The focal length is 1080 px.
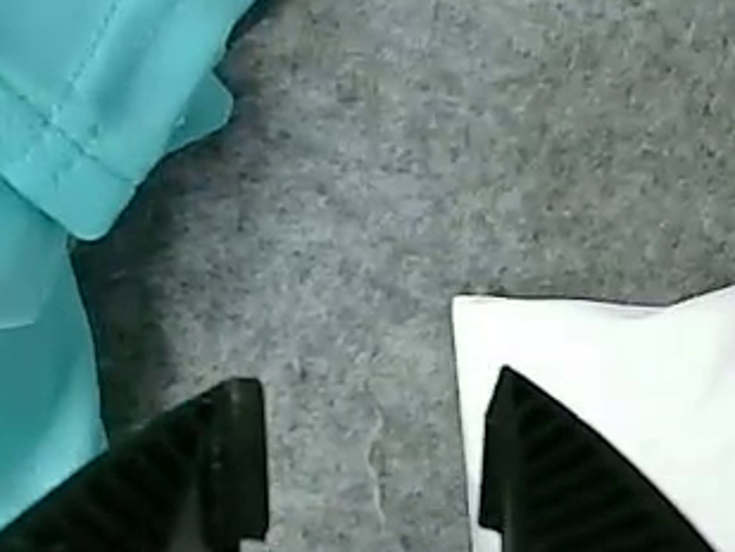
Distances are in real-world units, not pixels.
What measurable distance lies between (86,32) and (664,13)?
0.392 ft

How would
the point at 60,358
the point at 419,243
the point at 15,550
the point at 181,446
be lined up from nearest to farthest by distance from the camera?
the point at 15,550, the point at 181,446, the point at 60,358, the point at 419,243

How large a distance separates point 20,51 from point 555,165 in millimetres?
114

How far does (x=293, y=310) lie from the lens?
218 millimetres

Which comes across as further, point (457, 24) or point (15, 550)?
point (457, 24)

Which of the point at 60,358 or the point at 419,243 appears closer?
the point at 60,358

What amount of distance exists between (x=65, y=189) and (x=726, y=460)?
0.153 m

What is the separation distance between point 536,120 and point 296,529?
0.320 feet

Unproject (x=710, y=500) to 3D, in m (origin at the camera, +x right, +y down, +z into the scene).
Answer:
(0.072, 0.047, 0.234)

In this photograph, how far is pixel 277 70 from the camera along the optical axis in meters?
0.208

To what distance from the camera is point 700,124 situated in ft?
0.723

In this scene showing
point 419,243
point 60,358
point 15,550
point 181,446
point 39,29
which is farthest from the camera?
point 419,243

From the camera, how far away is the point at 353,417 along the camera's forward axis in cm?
22.4

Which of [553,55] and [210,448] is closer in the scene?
[210,448]

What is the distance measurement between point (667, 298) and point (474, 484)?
5.5 centimetres

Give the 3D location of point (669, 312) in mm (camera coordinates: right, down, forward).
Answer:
(62, 7, 227)

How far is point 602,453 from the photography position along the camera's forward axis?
0.386 ft

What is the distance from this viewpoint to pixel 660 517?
4.21 inches

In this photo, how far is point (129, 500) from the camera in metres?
0.107

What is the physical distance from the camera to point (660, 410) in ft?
0.755

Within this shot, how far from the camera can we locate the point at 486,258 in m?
0.221

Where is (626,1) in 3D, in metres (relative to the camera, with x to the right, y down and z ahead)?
(0.051, -0.054, 0.214)
